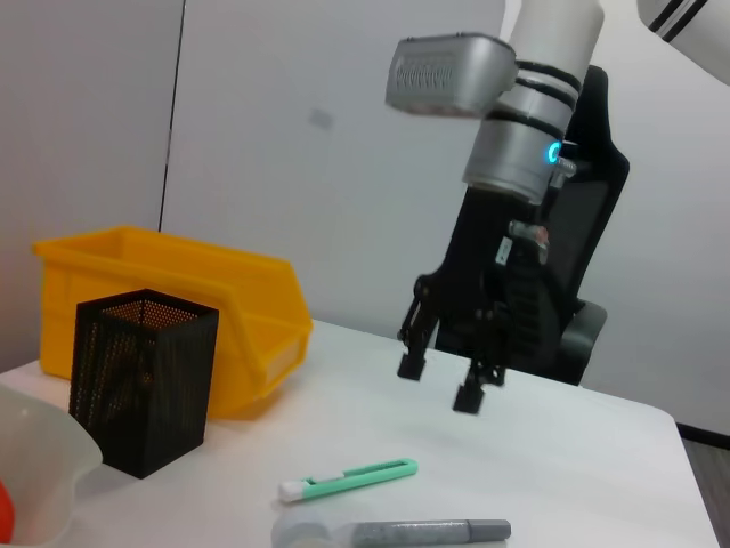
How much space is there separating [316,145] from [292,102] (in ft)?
0.201

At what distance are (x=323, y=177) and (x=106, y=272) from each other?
38.3 centimetres

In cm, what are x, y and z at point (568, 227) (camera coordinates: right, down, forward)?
(50.6, -11.7, 166.9)

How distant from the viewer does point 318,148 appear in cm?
88.5

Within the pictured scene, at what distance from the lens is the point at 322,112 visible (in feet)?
2.871

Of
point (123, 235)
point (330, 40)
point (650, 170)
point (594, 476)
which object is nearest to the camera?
point (594, 476)

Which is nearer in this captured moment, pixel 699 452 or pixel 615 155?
pixel 615 155

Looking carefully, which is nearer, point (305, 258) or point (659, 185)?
point (305, 258)

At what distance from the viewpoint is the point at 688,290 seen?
7.671 feet

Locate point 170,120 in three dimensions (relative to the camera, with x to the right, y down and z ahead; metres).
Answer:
(-0.241, -0.202, 0.904)

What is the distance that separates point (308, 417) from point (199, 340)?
6.25 inches

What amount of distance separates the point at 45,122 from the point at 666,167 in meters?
2.056

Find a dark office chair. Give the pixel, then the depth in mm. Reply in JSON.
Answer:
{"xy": [570, 264], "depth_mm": 1647}

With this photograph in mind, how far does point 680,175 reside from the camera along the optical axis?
2254 millimetres

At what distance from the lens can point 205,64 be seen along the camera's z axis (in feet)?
2.907

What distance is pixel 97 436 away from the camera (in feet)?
1.609

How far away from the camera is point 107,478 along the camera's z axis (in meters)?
0.476

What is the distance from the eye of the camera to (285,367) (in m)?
0.627
